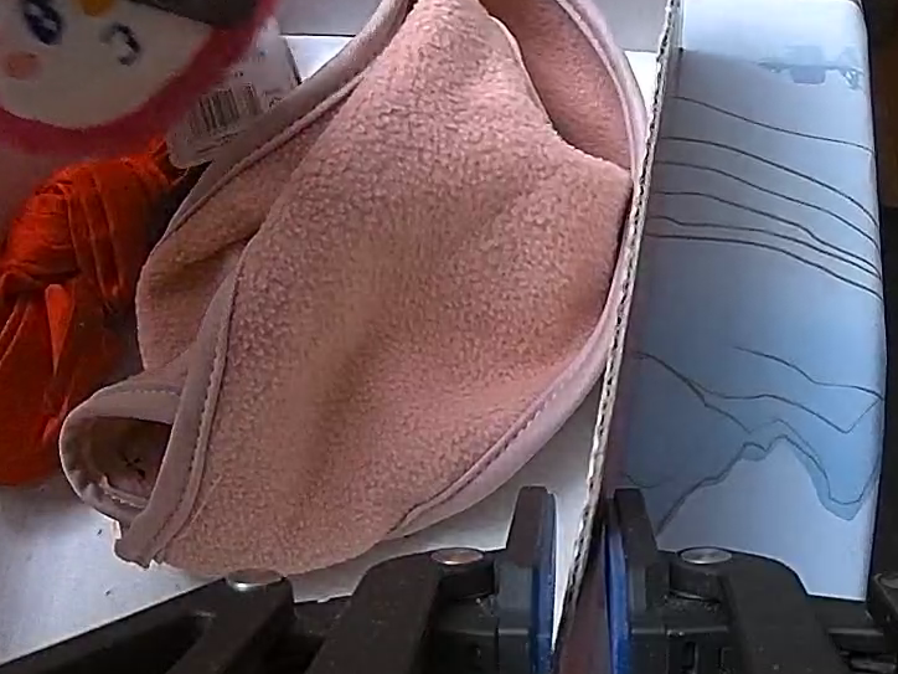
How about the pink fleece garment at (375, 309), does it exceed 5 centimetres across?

Yes.

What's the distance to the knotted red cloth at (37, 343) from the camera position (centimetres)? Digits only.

23.4

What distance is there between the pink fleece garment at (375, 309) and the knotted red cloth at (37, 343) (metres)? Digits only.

0.115

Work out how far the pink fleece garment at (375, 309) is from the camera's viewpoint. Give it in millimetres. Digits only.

202

